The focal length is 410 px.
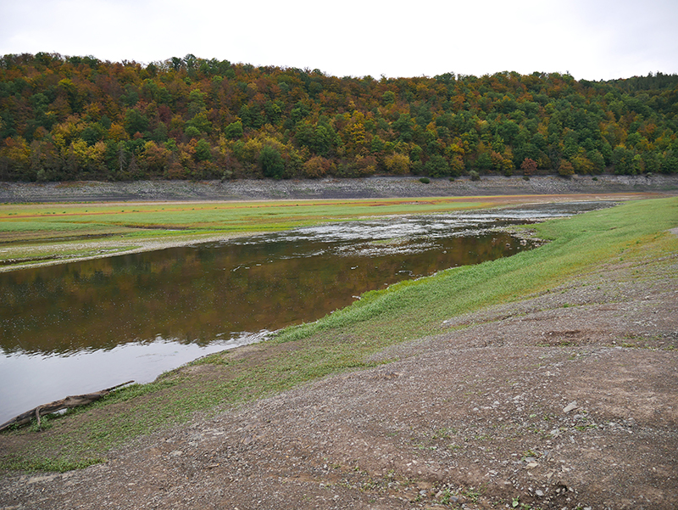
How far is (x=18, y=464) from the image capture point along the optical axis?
794 cm

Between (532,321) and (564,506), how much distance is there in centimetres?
809

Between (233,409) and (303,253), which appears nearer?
(233,409)

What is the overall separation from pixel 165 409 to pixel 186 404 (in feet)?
1.50

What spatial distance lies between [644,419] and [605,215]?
47068 mm

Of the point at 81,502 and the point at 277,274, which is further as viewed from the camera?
the point at 277,274

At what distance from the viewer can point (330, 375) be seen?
10688 millimetres

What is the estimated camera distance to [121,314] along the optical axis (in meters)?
19.4

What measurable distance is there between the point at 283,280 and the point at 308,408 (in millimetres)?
16511

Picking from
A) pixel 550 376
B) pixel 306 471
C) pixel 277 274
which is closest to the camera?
pixel 306 471

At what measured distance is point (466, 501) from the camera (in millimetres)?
5184

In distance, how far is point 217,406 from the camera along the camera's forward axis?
379 inches

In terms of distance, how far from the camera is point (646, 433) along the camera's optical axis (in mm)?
5645

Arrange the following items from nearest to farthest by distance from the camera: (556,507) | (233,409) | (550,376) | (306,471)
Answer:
(556,507) < (306,471) < (550,376) < (233,409)

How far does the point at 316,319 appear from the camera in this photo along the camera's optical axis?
1736cm

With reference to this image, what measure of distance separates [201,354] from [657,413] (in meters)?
12.5

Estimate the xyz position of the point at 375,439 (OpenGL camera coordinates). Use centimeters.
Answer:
(62, -308, -695)

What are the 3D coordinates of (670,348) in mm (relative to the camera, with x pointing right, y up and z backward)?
(6722, -1889, -8398)

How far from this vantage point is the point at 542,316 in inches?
489

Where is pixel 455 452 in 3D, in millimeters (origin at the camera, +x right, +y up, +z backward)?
(1730, -2932, -6156)

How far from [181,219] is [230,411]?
54.3 m

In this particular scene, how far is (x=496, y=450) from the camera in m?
6.03

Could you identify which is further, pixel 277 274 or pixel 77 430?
pixel 277 274
